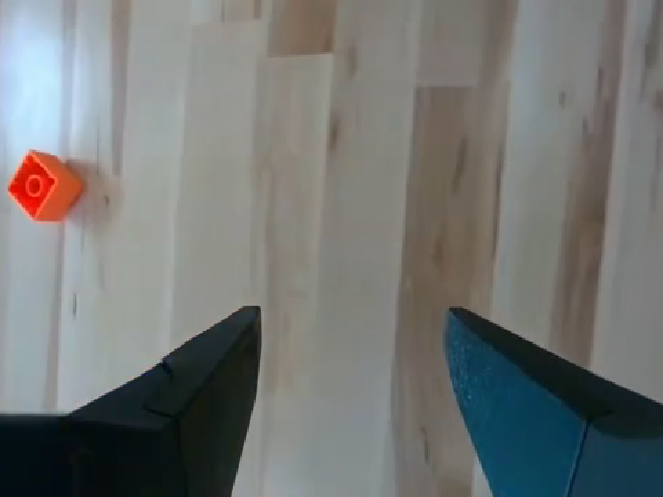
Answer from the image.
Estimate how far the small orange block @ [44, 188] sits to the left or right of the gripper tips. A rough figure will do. Left: 7 inches
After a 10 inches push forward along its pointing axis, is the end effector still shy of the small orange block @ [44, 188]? Nope
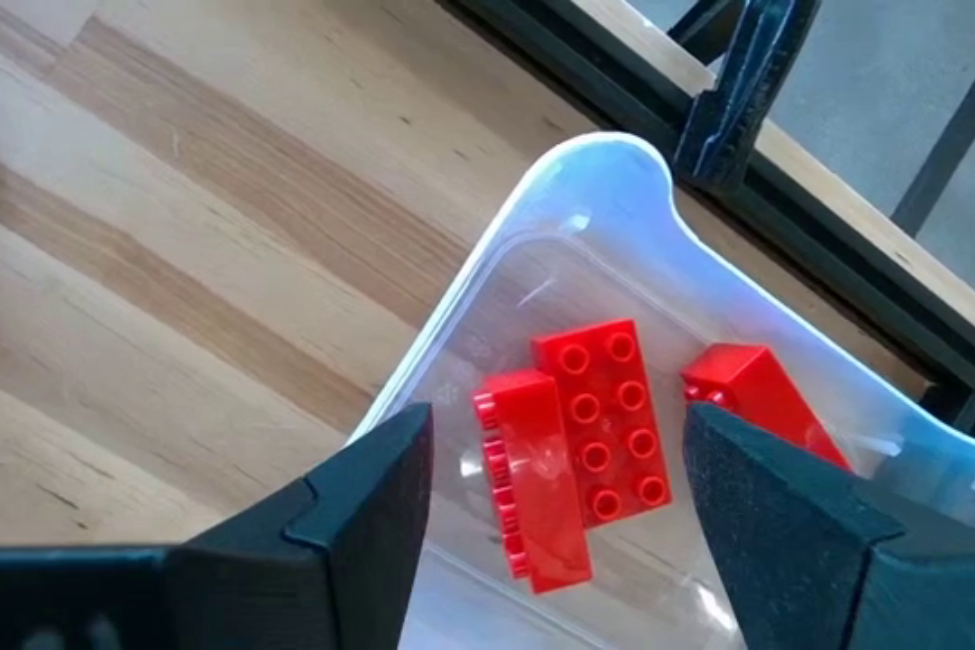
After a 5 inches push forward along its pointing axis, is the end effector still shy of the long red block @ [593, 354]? Nope
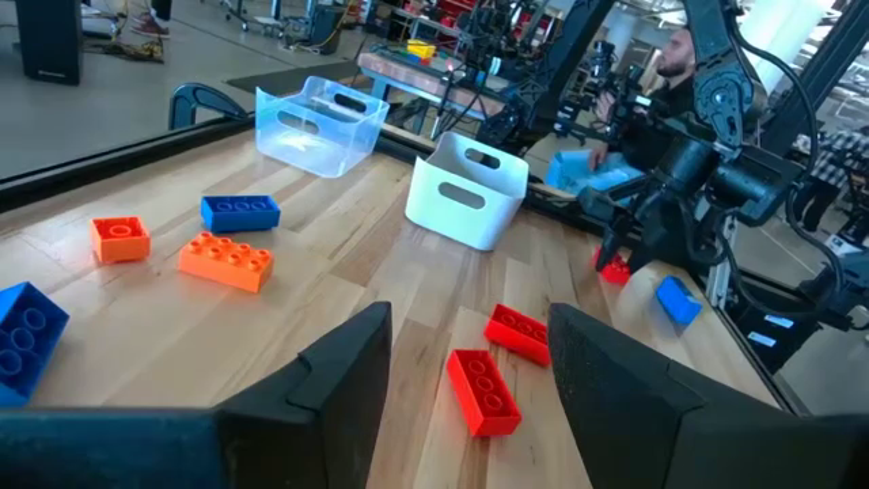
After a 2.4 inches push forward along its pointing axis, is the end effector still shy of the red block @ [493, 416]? Yep
